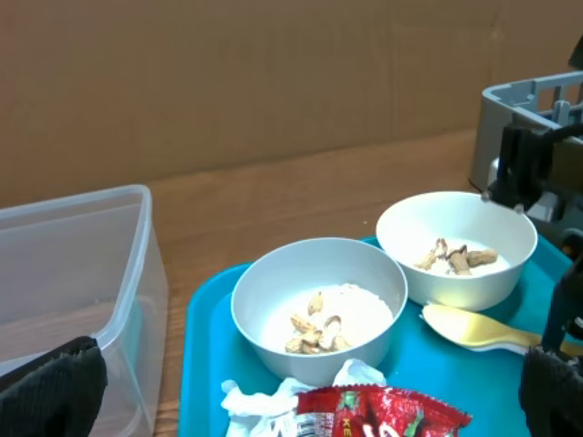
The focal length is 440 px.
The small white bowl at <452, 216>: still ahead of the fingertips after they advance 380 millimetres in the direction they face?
no
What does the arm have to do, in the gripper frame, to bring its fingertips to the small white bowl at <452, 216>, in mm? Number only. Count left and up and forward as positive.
[-125, -110, 282]
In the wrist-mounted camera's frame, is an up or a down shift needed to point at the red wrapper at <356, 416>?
down
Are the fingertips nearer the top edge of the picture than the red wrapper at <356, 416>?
yes
